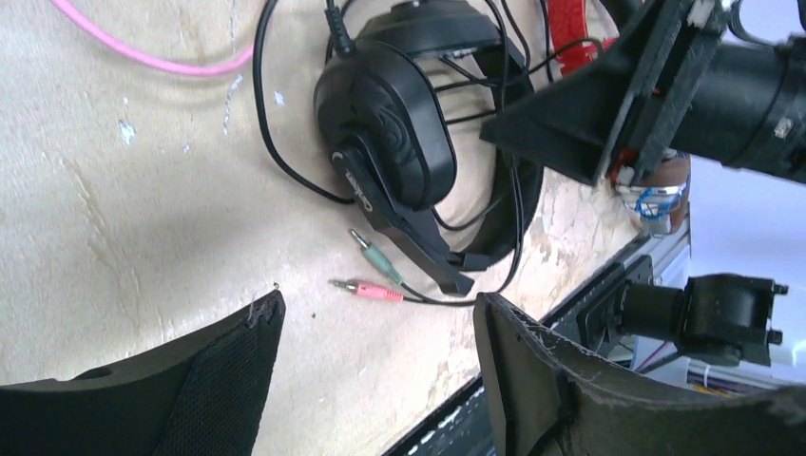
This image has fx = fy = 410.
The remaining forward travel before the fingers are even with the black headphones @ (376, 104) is 3 inches.
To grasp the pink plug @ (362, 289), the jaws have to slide left.
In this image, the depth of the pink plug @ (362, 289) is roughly 10 inches.
